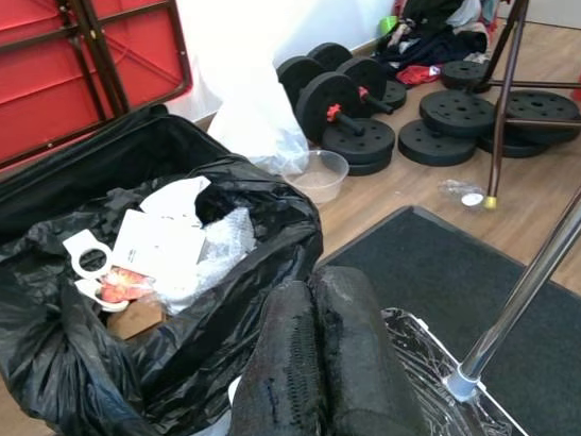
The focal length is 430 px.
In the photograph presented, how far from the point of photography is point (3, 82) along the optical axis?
2.825ft

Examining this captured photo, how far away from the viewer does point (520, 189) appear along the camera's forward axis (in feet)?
3.586

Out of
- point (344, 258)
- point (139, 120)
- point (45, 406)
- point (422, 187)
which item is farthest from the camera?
point (422, 187)

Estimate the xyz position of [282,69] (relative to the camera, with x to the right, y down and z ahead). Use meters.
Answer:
(-0.024, -0.445, 1.290)

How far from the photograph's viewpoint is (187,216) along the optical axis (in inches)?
28.40

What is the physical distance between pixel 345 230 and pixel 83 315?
2.028 feet

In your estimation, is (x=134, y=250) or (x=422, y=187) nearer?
(x=134, y=250)

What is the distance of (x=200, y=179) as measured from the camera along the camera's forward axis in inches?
28.65

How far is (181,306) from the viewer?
2.168 ft

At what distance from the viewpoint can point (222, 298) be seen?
2.048 feet

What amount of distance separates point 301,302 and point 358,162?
1092 millimetres

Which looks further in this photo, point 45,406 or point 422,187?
point 422,187

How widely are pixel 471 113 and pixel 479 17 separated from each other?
26.02 inches

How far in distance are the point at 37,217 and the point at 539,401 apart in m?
0.887

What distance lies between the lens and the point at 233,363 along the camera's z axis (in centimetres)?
65.1

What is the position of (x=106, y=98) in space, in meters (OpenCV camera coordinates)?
(-0.419, -0.273, 0.976)

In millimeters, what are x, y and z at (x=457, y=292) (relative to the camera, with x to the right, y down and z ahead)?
(335, 151, 856)

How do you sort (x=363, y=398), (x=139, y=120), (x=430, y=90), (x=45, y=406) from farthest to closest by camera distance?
(x=430, y=90) → (x=139, y=120) → (x=45, y=406) → (x=363, y=398)

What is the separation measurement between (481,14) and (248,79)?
110.4 centimetres

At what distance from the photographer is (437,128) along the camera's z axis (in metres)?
1.248

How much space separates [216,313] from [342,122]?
76.3cm

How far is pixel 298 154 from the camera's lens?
1.158m

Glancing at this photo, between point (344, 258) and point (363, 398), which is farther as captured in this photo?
point (344, 258)
